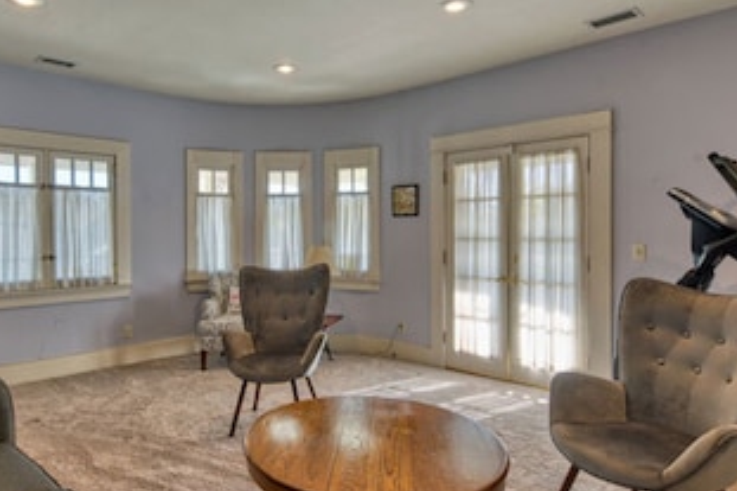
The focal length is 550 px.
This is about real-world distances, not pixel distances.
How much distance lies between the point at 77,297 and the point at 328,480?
11.3 feet

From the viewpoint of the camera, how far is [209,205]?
5224 millimetres

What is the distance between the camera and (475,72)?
4.69 m

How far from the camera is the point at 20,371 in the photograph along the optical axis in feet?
12.9

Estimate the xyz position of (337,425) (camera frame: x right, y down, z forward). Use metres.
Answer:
(-0.16, 0.73, 2.23)

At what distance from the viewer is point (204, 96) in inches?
197

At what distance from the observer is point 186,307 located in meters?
5.09

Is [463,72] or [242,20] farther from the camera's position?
[463,72]

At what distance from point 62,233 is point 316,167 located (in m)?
2.50

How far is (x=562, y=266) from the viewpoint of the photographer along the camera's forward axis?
14.2ft

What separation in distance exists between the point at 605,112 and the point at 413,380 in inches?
95.3

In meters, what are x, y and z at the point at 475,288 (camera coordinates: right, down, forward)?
(0.82, 0.35, 4.80)

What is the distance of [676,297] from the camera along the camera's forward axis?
2.62m

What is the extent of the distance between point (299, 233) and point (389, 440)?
363 cm

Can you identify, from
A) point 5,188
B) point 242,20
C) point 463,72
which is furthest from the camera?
point 463,72

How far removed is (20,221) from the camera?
394cm

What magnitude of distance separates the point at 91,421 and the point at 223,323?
5.19 feet

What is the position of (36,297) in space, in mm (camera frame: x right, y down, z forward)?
(-2704, 418, 4016)

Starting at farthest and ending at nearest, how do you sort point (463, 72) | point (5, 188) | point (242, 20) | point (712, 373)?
point (463, 72), point (5, 188), point (242, 20), point (712, 373)

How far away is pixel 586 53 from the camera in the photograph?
418cm

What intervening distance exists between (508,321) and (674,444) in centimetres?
230

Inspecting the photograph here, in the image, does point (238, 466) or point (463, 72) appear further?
point (463, 72)

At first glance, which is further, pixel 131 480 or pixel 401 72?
pixel 401 72
